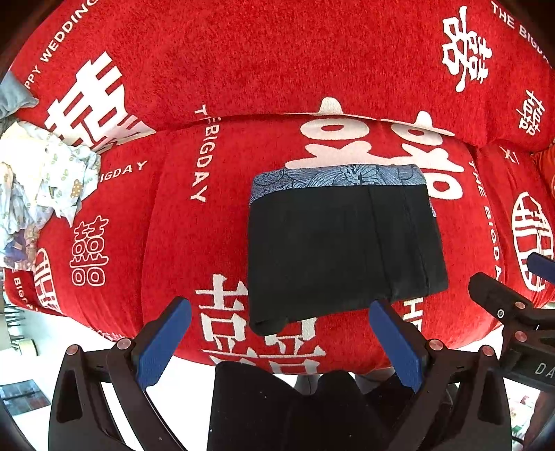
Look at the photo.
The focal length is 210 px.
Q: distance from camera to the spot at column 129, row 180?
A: Roughly 42.5 cm from the viewpoint.
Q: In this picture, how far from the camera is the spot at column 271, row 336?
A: The depth is 30.4 cm.
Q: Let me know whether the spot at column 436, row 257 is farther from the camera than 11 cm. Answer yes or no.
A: Yes.
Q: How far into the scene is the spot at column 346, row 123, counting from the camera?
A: 37.8 cm or so.
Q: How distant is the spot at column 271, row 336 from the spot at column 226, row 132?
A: Estimated: 40.4 cm.
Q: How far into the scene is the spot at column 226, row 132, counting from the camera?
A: About 40.9 cm from the camera.
